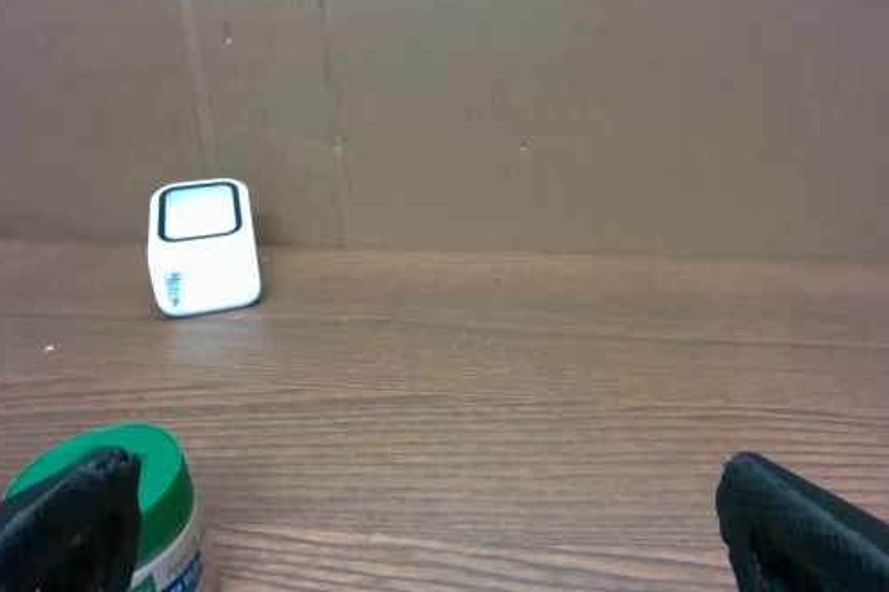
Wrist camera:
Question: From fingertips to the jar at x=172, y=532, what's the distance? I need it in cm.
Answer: 18.4 cm.

